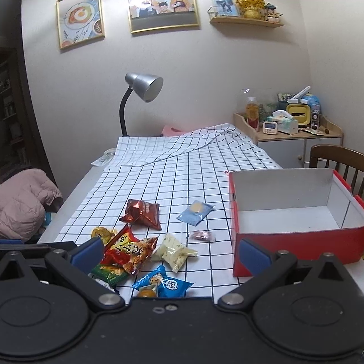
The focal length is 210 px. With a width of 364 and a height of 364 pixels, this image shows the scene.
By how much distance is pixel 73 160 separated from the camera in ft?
4.165

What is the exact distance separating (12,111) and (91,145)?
236.4cm

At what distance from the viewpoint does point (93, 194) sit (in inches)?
27.19

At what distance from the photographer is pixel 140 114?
118.6cm

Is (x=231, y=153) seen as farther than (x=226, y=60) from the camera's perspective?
No

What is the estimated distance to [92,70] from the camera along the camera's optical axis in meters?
1.032

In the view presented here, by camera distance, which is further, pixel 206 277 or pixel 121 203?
pixel 121 203

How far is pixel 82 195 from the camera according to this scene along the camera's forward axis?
703 millimetres

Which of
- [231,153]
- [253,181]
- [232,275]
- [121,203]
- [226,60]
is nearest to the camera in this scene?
[232,275]

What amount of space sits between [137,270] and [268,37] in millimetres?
1398

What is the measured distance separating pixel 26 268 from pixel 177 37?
1.270 metres

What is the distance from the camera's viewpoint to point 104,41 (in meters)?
0.957

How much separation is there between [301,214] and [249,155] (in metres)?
0.430

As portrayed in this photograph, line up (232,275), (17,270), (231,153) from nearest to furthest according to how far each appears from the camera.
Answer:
1. (17,270)
2. (232,275)
3. (231,153)

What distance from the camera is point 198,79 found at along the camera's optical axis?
1.114m

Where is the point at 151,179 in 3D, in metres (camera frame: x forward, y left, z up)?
(0.747, 0.109, 0.009)

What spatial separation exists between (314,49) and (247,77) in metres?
0.557

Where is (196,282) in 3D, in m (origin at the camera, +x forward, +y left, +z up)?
(0.345, -0.028, -0.179)

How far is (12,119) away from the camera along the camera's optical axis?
2356 millimetres

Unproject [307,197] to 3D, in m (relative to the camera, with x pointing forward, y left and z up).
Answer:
(0.468, -0.324, -0.036)

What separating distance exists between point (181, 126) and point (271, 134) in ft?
1.758

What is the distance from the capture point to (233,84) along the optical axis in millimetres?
1133
